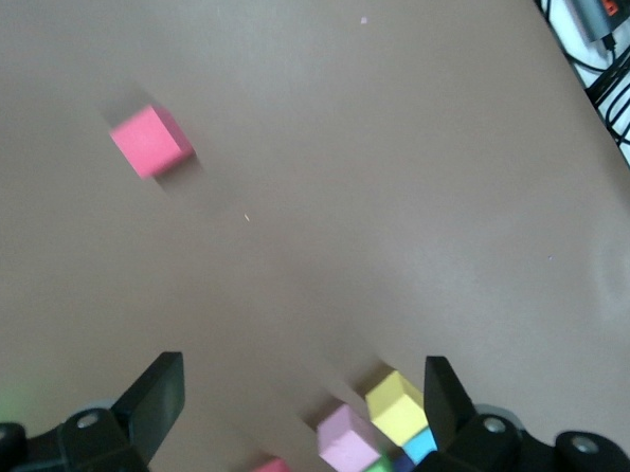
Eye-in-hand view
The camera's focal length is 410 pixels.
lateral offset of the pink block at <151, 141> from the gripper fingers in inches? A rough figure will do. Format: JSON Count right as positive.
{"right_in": -8}
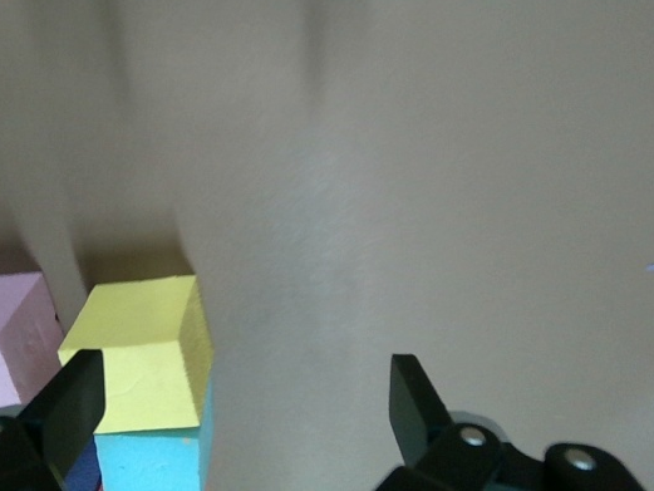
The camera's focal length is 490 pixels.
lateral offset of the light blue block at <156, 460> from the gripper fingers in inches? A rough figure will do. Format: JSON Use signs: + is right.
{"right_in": -2}
